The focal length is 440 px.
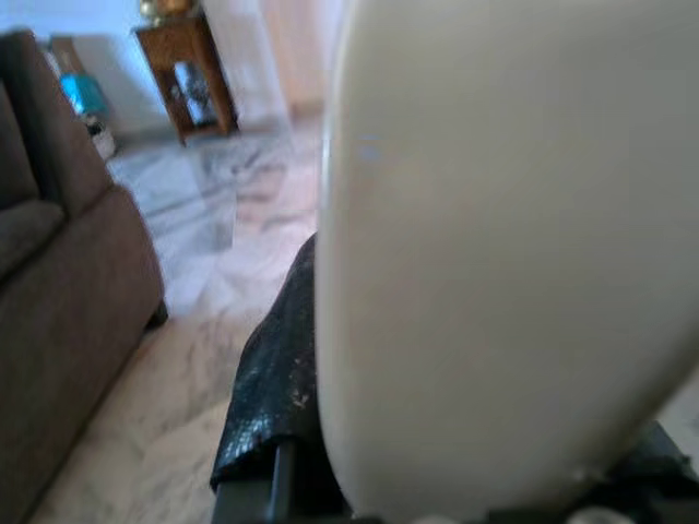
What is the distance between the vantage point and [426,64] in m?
0.068

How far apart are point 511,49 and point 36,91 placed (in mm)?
1186

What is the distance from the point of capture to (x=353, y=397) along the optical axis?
6.8 centimetres

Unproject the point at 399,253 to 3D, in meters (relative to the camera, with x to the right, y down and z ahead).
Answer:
(0.007, -0.001, 0.066)

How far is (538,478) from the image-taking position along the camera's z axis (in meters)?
0.064

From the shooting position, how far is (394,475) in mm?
66

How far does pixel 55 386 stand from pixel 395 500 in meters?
1.085

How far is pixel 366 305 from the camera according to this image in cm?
6.8

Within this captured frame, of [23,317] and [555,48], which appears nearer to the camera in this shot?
[555,48]

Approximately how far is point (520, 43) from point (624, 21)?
1.3 cm

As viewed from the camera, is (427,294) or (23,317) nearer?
(427,294)

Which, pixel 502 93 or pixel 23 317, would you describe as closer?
pixel 502 93

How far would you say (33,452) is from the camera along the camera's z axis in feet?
2.884

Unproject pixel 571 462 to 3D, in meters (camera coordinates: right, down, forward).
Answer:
(0.032, 0.029, 0.064)

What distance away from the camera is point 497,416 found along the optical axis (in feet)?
0.213

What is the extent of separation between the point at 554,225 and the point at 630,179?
0.012 metres

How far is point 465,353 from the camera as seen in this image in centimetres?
6.5

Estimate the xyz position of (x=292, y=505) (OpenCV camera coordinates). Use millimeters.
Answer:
(-8, 37, 66)

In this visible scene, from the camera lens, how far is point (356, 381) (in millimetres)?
68

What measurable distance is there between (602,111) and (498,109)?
0.046 feet

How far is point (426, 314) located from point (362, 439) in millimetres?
21
